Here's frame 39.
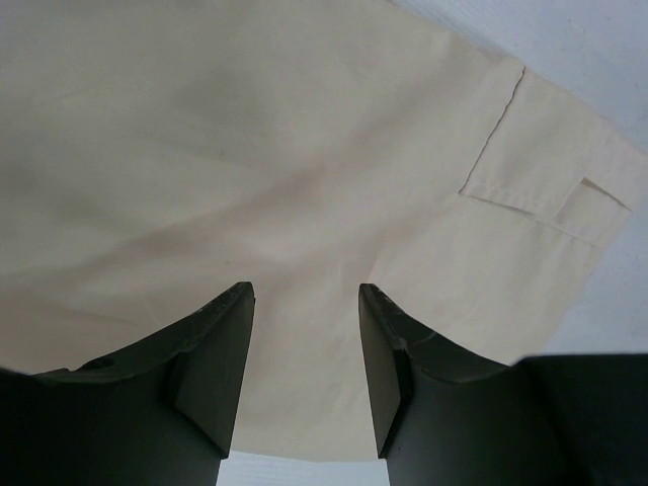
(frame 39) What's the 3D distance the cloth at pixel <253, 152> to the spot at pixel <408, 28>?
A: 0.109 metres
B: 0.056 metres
A
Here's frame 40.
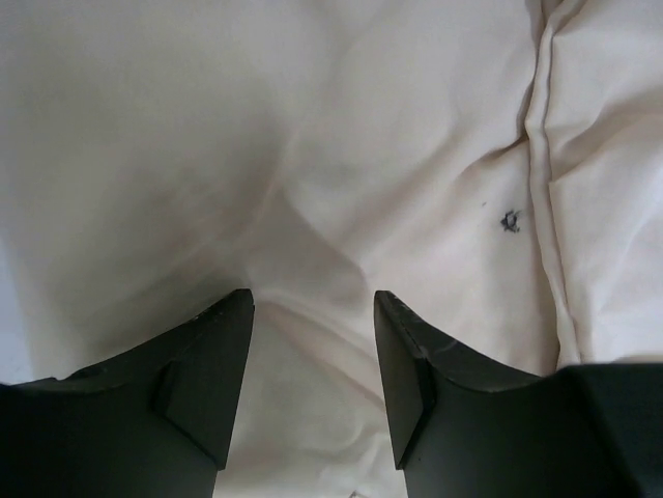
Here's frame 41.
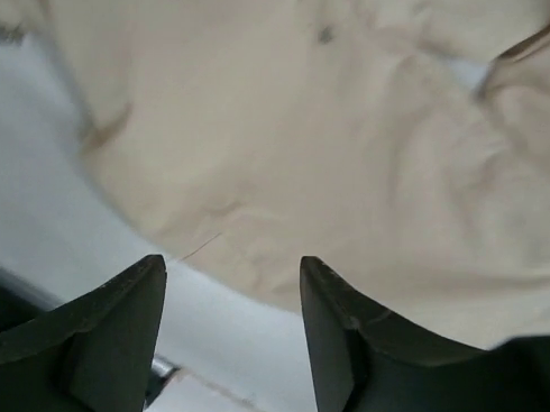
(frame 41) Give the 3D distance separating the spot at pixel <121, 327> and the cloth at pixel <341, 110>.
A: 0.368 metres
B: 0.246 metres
B
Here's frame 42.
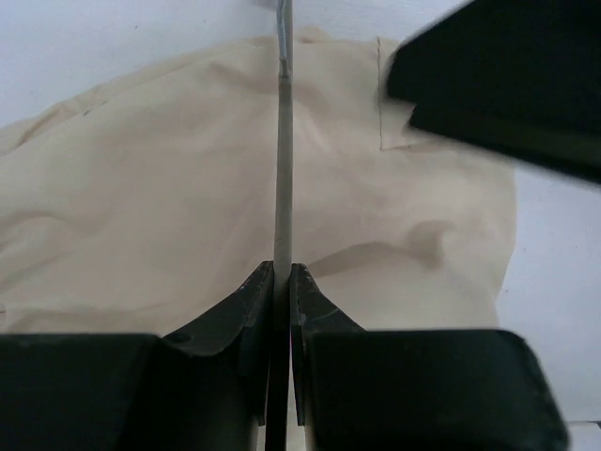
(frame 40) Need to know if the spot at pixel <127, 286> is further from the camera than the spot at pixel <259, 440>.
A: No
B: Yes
A
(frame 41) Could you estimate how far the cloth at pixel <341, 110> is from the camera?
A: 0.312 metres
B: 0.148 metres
A
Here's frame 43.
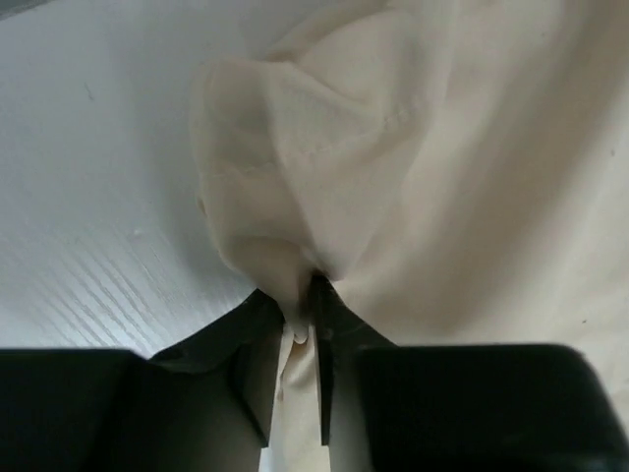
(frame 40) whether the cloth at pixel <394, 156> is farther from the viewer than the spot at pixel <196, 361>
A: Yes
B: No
A
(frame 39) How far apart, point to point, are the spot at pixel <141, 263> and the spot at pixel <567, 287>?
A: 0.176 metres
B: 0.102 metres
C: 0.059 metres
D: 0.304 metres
D
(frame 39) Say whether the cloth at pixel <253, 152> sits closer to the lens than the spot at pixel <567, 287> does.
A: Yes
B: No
A
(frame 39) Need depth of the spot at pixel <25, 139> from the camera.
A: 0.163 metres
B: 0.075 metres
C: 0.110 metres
A
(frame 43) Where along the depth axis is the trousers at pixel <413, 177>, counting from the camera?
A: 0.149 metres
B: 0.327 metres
A
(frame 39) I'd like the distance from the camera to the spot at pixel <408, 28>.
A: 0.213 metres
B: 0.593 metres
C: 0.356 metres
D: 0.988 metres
A
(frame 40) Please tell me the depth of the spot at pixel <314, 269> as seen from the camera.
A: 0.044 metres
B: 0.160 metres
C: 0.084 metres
B
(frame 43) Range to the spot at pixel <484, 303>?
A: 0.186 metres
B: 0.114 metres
A
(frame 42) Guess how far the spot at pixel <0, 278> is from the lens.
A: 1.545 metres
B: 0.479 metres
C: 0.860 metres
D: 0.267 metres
D
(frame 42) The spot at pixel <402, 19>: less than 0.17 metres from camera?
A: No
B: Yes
A
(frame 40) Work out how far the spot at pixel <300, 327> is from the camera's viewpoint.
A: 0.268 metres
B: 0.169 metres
B
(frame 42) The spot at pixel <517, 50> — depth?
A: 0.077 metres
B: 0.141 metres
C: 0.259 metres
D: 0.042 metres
A
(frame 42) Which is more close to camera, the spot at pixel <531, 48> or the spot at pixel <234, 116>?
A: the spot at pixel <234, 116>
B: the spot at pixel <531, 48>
B
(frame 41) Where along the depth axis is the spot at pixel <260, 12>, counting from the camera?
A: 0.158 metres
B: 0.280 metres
B
